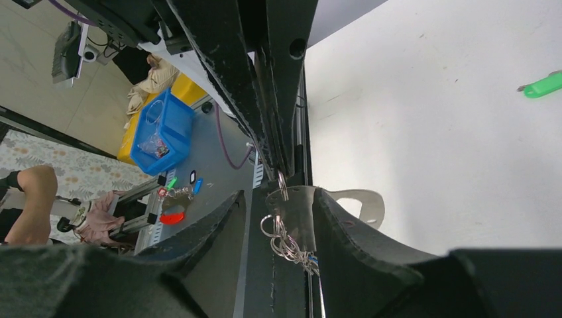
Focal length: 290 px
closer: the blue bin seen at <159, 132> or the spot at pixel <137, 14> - the spot at pixel <137, 14>
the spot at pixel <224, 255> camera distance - 0.090 m
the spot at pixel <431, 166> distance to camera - 0.412 m
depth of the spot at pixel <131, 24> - 0.362 m
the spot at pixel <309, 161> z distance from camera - 0.561 m
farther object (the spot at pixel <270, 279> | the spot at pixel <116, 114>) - the spot at pixel <116, 114>
